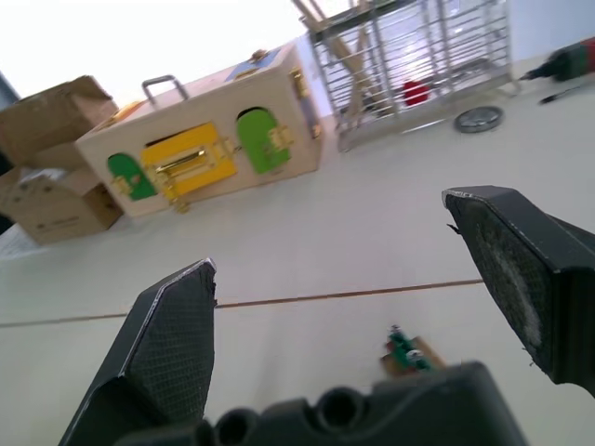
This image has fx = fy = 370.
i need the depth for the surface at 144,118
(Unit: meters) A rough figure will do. 0.44 m
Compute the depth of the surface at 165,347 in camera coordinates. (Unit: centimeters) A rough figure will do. 7 cm
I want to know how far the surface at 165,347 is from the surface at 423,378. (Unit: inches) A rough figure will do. 2 in
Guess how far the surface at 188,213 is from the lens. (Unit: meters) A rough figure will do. 0.42 m
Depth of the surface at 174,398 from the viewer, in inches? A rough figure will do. 3 in
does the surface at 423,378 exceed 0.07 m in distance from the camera No
